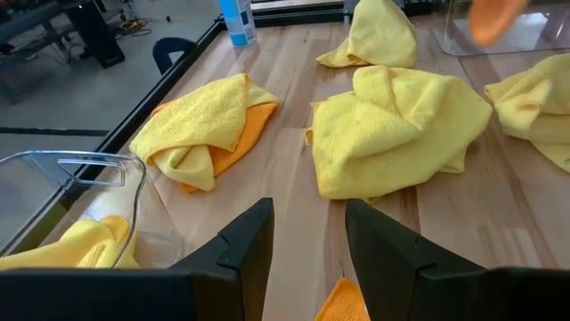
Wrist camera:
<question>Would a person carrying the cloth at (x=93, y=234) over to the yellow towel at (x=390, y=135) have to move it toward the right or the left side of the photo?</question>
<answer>Right.</answer>
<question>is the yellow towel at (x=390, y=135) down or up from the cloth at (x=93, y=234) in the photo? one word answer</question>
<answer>Up.</answer>
